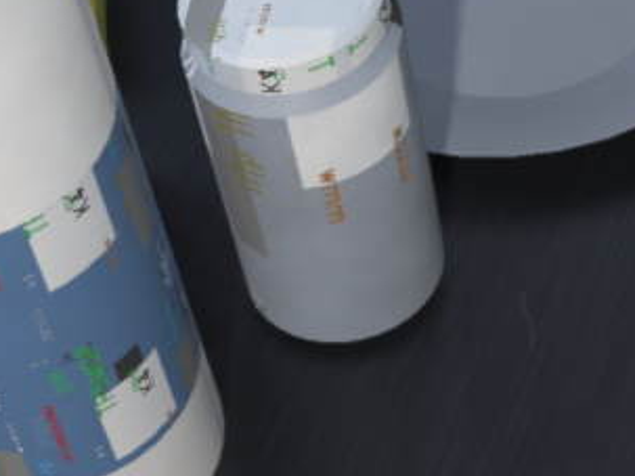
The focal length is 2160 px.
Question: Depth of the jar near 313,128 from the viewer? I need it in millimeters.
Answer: 630 millimetres.

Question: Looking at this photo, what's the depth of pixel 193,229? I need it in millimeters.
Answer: 757 millimetres.

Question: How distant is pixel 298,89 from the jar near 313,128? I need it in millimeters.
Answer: 15 millimetres.

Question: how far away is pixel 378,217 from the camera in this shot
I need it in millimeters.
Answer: 668 millimetres.

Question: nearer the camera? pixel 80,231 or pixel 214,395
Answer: Pixel 80,231.

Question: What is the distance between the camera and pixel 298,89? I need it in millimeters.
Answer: 620 millimetres.

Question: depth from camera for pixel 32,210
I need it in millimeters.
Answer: 560 millimetres.

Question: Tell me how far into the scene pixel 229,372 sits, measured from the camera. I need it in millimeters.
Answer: 715 millimetres.

